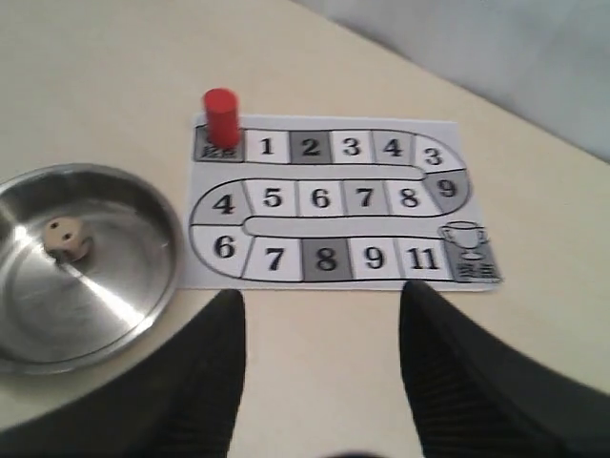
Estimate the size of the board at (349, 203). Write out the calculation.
True span ≈ 29.5 cm
Edges: (188, 201), (478, 205)
Span in pixels = sqrt((478 - 188)^2 + (205 - 201)^2) = 290 px
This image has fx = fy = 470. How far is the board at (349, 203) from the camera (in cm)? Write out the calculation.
Depth = focal length * true span / span in pixels = 470 * 29.5 / 290 = 47.8 cm
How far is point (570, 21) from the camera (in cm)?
47.4
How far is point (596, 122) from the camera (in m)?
0.527
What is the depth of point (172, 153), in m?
0.485
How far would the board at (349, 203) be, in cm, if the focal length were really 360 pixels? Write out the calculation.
Depth = focal length * true span / span in pixels = 360 * 29.5 / 290 = 36.6 cm
